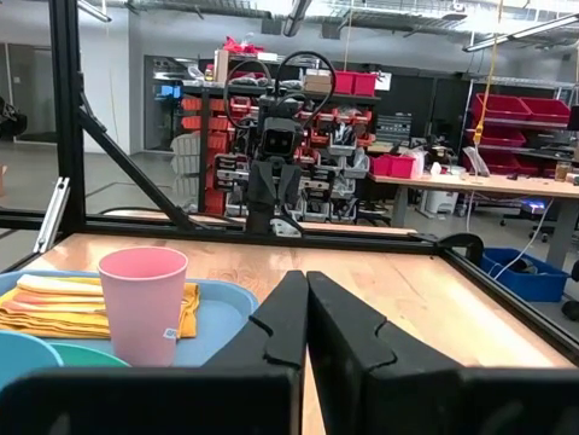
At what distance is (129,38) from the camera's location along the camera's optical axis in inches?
184.67

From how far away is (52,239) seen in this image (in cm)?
64.6

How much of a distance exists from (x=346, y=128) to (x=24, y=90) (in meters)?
4.416

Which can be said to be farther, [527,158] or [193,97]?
[527,158]

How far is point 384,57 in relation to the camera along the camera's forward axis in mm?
4747

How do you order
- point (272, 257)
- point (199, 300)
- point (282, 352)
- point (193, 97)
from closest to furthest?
point (282, 352)
point (199, 300)
point (272, 257)
point (193, 97)

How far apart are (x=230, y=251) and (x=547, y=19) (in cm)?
520.6

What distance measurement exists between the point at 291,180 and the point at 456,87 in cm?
390.2

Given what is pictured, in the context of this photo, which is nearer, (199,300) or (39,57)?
(199,300)

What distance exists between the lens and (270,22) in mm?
4840

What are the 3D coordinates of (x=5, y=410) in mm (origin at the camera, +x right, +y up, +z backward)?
(-26, -18, -34)

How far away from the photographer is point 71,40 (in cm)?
64.9

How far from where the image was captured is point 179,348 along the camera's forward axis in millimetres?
410

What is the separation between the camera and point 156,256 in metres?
0.380

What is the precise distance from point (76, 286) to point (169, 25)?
5104 millimetres

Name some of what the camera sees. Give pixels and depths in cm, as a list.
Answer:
- cup (144, 301): 32.2 cm

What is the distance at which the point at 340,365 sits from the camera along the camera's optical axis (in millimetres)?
70

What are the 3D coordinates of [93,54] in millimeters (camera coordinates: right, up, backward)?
(-2382, 1969, -4572)
